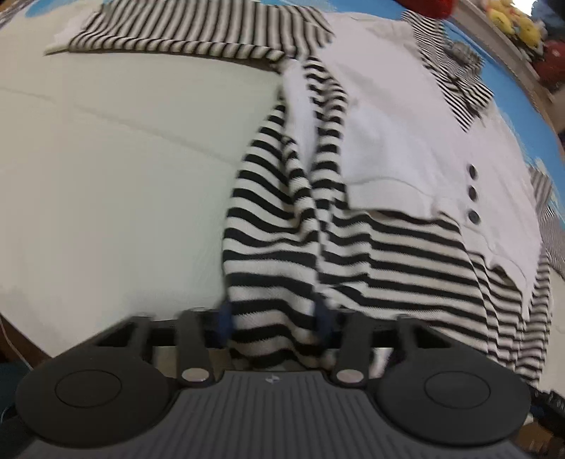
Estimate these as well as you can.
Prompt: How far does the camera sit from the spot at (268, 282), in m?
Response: 0.137 m

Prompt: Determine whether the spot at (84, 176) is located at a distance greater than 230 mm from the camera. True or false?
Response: false

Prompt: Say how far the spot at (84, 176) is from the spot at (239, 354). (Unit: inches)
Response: 6.3 in

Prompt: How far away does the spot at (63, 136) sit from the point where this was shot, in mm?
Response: 153 mm

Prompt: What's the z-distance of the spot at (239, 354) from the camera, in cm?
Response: 12.8 cm

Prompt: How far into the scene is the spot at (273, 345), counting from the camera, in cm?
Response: 12.7 cm

